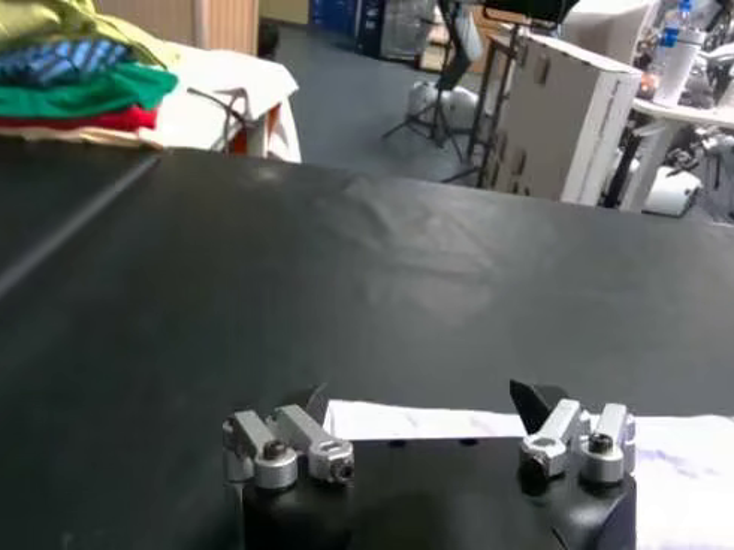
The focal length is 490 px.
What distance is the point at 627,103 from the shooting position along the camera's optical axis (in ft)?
3.894

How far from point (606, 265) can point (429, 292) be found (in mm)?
205

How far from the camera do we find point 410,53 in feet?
17.730

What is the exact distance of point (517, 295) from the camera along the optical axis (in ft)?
1.354

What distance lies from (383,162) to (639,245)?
2.479 meters

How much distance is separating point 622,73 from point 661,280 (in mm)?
911

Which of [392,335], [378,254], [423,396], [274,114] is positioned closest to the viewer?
[423,396]

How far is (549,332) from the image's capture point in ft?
1.225

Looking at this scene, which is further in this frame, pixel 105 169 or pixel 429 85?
pixel 429 85

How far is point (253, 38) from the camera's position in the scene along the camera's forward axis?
7.767 feet

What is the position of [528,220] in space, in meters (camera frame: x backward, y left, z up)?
(-0.540, -0.182, 0.061)

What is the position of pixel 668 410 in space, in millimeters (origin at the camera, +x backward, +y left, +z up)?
(-314, -203, -91)

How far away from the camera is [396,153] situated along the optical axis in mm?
3066

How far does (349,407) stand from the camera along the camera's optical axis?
290 millimetres

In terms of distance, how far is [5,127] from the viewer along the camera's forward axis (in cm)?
55.3

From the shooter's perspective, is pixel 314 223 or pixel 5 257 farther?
pixel 314 223

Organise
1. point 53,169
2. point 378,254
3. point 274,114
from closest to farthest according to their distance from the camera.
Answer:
point 378,254 → point 53,169 → point 274,114

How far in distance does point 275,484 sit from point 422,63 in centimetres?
574.3

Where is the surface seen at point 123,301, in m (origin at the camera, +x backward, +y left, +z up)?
(-0.350, 0.167, -0.018)

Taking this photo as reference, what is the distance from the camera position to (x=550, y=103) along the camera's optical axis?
4.699 ft

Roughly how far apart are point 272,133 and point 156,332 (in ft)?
2.933

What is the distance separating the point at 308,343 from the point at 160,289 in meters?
0.119

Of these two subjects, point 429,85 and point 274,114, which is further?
point 429,85
